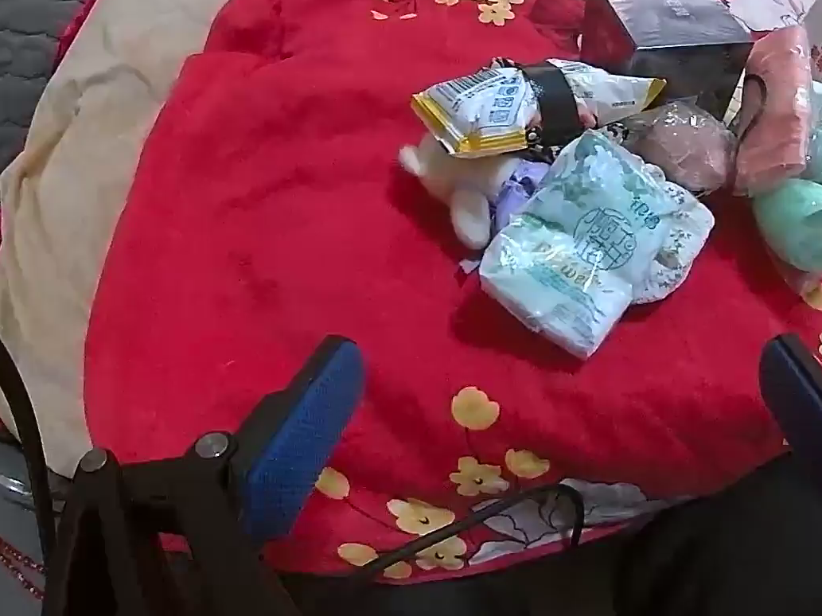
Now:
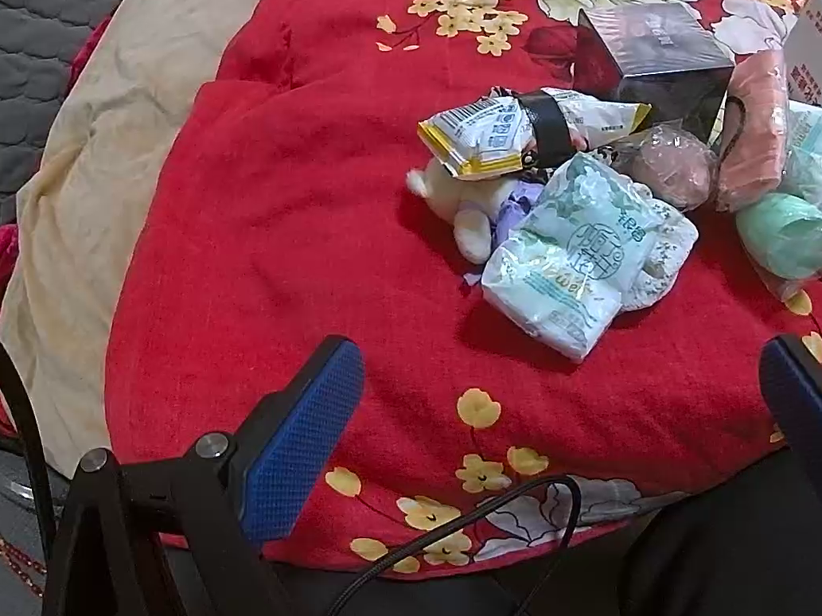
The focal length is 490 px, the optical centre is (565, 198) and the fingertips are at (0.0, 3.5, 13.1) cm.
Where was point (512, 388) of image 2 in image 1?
[511, 387]
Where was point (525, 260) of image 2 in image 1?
[528, 249]
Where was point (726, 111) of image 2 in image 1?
[745, 89]
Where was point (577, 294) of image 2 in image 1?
[584, 286]
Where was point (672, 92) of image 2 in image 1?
[686, 67]
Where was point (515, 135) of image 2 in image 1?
[518, 110]
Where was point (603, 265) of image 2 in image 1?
[612, 254]
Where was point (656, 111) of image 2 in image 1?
[670, 87]
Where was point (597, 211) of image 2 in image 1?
[607, 195]
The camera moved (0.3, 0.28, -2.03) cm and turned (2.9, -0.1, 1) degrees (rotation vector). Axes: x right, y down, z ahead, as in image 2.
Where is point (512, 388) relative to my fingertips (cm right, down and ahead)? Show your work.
Same point in image 1: (511, 387)
Lens distortion: small
With the camera's turn undone = (511, 387) rotated by (-2.9, 0.1, -1) degrees = (514, 417)
Parallax in y = 417 − 388 = 29 px
Pixels from centre = 417 − 198 = 219 px
Depth = (focal length × move down − pixels from centre × move ahead) ÷ parallax = (490 × 0.28 − 219 × (-2.03)) ÷ 29 = (137.2 − (-444.57)) ÷ 29 = 581.77 ÷ 29 = 20.1 cm
Right of the camera ≈ -2.3 cm
Down from the camera ≈ 8.3 cm
From the fingertips = (right, down, depth) − fingertips = (-2.3, 8.3, 20.1) − (0.0, 3.5, 13.1) = (-2.3, 4.8, 7.0) cm
Is that point where the fingertips would close? no
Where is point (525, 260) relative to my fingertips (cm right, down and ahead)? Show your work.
Same point in image 1: (528, 249)
Lens distortion: small
With the camera's turn undone = (528, 249) rotated by (-2.9, 0.1, -1) degrees = (530, 275)
Parallax in y = 275 − 260 = 15 px
Pixels from centre = 275 − 198 = 77 px
Depth = (focal length × move down − pixels from centre × move ahead) ÷ parallax = (490 × 0.28 − 77 × (-2.03)) ÷ 15 = (137.2 − (-156.31)) ÷ 15 = 293.51 ÷ 15 = 19.6 cm
Right of the camera = (x − centre x) × depth ÷ focal length = (525 − 565) × 19.6 ÷ 490 = -1.6 cm
Down from the camera = (y − centre y) × depth ÷ focal length = (260 − 198) × 19.6 ÷ 490 = 2.5 cm
From the fingertips = (right, down, depth) − fingertips = (-1.6, 2.5, 19.6) − (0.0, 3.5, 13.1) = (-1.6, -1.0, 6.5) cm
Is that point where the fingertips would close? no
